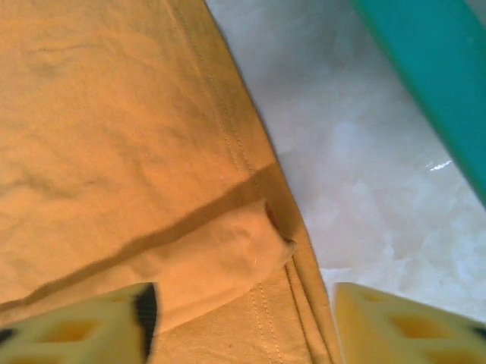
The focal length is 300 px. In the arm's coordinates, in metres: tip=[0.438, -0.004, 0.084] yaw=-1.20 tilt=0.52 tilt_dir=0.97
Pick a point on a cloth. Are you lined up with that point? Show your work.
Cloth: pixel (134, 142)
Spot straight below the gripper: (284, 246)
Error right in the picture ≈ -0.094 m
Error up in the picture ≈ 0.060 m
Picture right, in the arm's axes = (cos(yaw), sin(yaw)) = (cos(-1.20), sin(-1.20)) = (0.362, -0.932)
Picture up, in the arm's axes = (-sin(yaw), cos(yaw)) = (0.932, 0.362)
Move = error right · picture right + error up · picture up = -0.094 · (0.362, -0.932) + 0.060 · (0.932, 0.362) = (0.022, 0.109) m
New position = tip + move = (0.438, -0.004) + (0.022, 0.109) = (0.460, 0.105) m
Length of the move = √(0.022² + 0.109²) = 0.111 m
Lined up (within 0.02 m)? 0.111 ≥ 0.02, so no
